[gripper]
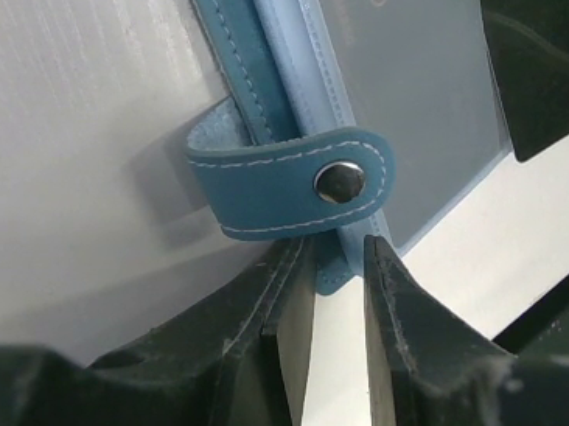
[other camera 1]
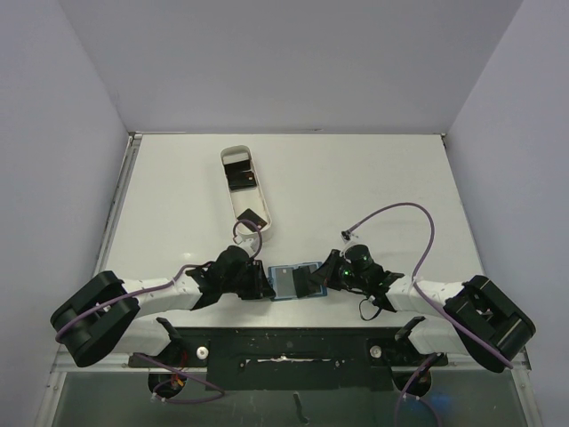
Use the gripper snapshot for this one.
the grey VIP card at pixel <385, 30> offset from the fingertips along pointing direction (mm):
33
